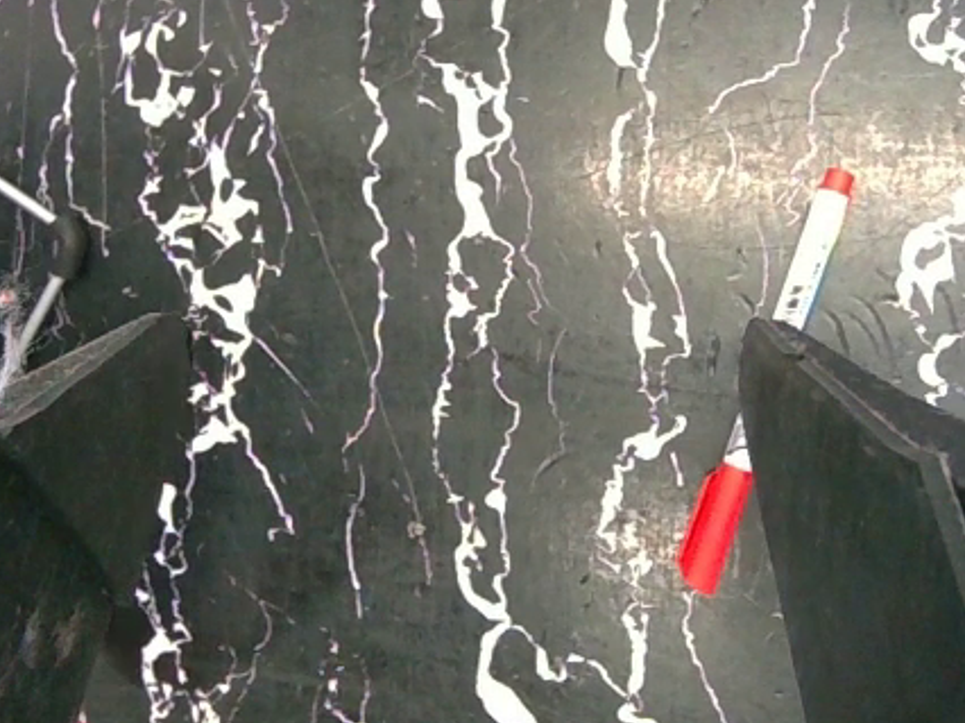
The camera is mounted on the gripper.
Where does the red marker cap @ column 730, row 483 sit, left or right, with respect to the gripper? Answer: right
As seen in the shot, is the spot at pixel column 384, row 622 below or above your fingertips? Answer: below
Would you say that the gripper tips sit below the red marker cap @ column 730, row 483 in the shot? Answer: no
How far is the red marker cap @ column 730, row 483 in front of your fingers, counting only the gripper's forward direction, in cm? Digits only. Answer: 5.4
